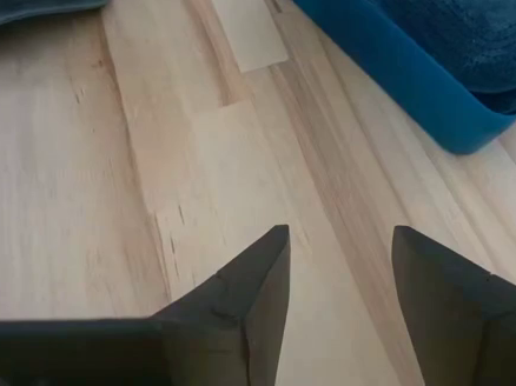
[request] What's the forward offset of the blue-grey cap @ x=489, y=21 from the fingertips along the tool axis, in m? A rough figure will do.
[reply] 0.18 m
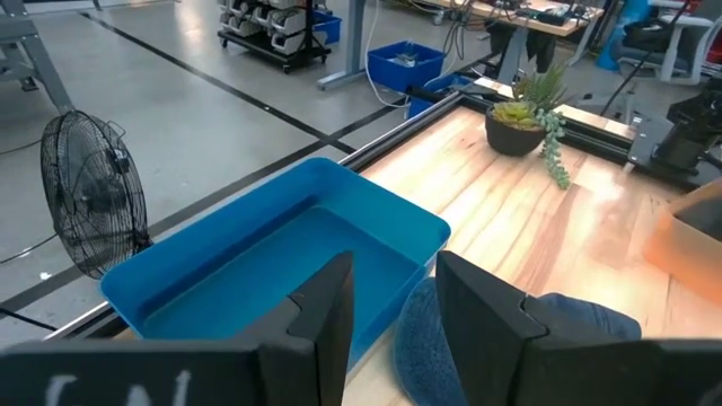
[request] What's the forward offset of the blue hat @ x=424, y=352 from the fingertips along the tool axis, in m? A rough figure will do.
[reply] 0.14 m
